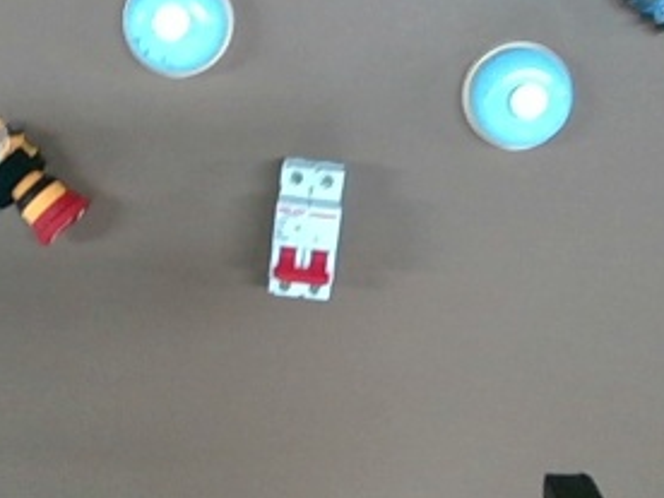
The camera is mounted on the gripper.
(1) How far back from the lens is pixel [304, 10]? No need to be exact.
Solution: 55 cm
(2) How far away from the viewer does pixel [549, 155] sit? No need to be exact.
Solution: 57 cm
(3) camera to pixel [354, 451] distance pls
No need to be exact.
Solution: 62 cm
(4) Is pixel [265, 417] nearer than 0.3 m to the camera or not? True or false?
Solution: False
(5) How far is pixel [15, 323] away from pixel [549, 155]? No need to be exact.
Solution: 35 cm
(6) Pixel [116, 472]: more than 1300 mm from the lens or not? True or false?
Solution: False
